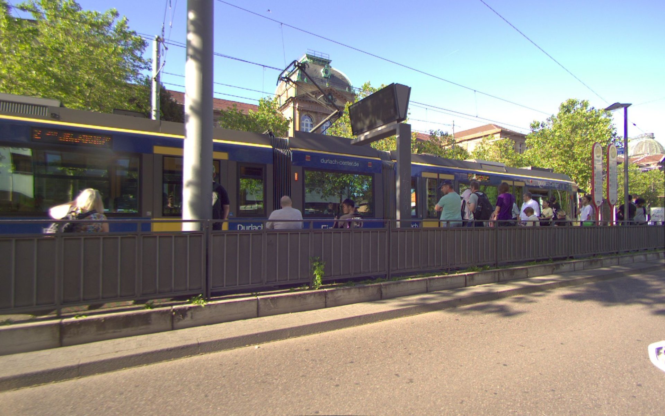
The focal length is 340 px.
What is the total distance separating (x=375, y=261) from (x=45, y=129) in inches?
254

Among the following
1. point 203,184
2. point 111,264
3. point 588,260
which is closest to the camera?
point 111,264

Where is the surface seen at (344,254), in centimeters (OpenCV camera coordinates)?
(14, 65, 523)

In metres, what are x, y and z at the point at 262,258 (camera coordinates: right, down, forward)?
(-0.96, 0.60, 4.51)

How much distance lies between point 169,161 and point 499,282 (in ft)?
28.2

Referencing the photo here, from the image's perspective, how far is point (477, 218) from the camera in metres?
6.87

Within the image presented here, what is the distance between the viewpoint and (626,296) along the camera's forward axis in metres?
6.19

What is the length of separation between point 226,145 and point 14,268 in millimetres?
5049

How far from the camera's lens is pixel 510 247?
7.33 meters

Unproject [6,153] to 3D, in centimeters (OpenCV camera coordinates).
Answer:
(-740, -123, 768)

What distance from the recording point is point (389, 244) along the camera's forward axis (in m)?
5.71

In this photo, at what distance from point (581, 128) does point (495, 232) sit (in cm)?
3339

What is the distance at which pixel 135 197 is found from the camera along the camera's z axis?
6.94 m

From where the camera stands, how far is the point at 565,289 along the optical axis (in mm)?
6698

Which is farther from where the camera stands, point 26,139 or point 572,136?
point 572,136

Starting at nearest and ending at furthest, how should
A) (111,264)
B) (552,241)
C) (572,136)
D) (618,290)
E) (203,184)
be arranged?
1. (111,264)
2. (203,184)
3. (618,290)
4. (552,241)
5. (572,136)

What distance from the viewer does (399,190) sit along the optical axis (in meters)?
6.36

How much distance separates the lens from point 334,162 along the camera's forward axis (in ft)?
30.7

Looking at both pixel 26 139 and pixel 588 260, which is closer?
pixel 26 139

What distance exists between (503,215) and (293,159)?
17.2ft

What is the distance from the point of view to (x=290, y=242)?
4758 millimetres

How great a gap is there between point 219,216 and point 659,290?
837 centimetres
